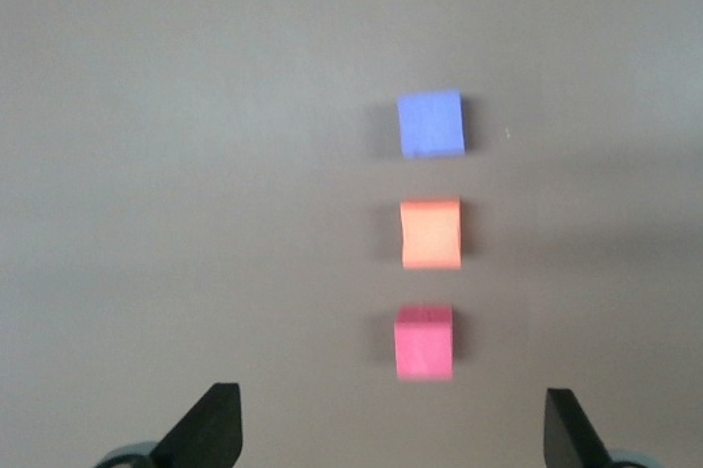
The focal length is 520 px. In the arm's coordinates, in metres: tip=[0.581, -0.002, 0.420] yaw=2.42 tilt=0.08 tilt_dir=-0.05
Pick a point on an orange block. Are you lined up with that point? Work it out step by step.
Orange block: pixel (429, 222)
Going straight down, the gripper lands at: (439, 233)
Gap right in the picture ≈ -0.010 m
Gap up in the picture ≈ 0.011 m
Picture right, in the arm's axes = (cos(yaw), sin(yaw)) = (cos(2.42), sin(2.42)) = (-0.751, 0.661)
Picture up, in the arm's axes = (-sin(yaw), cos(yaw)) = (-0.661, -0.751)
Move = gap right * picture right + gap up * picture up = -0.010 * (-0.751, 0.661) + 0.011 * (-0.661, -0.751) = (0.000, -0.015) m
Target = tip + move = (0.581, -0.002) + (0.000, -0.015) = (0.581, -0.017) m
Length of the move = sqrt(0.000^2 + (-0.015)^2) = 0.015 m
Lined up (within 0.02 m)? 0.015 < 0.02, so yes
